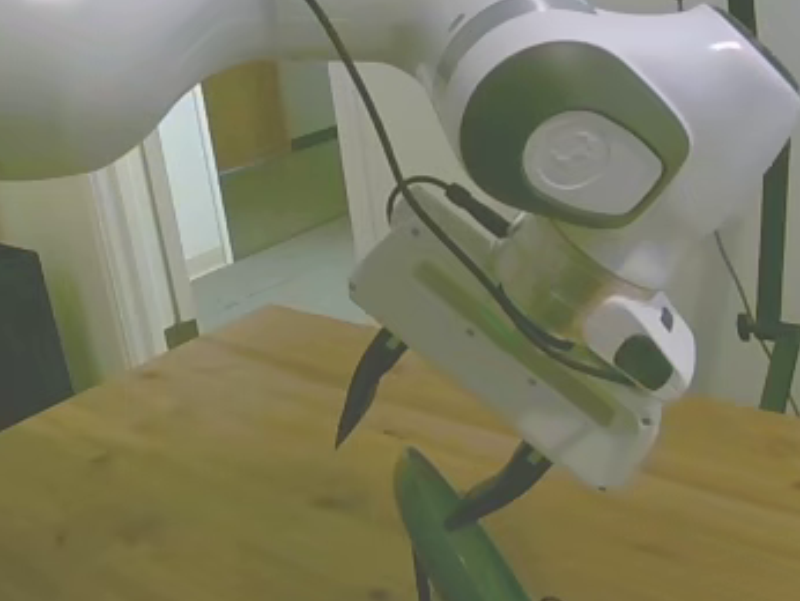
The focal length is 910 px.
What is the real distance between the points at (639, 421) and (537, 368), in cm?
6.2
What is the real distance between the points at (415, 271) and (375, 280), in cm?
2.6
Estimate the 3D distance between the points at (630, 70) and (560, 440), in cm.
23.1
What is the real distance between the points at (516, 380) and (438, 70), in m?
0.193
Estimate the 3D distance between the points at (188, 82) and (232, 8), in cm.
4.8
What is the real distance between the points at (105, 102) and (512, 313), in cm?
25.2
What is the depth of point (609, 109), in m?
0.390
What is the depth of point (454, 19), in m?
0.444
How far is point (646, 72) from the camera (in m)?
0.409
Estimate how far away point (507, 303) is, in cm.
50.6
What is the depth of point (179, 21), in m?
0.385
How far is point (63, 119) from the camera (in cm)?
34.7
